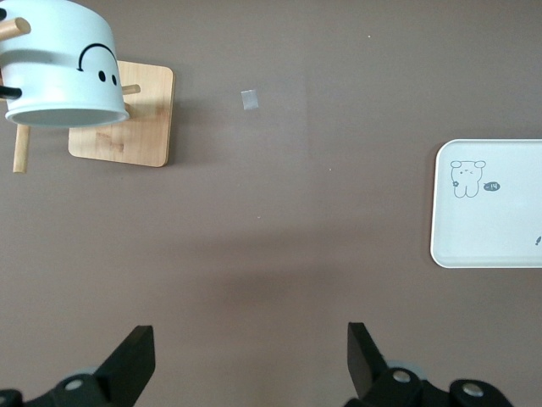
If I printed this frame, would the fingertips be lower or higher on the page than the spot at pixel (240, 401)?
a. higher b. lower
a
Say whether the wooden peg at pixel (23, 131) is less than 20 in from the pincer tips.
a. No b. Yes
b
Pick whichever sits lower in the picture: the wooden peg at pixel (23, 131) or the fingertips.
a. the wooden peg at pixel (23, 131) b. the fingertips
b
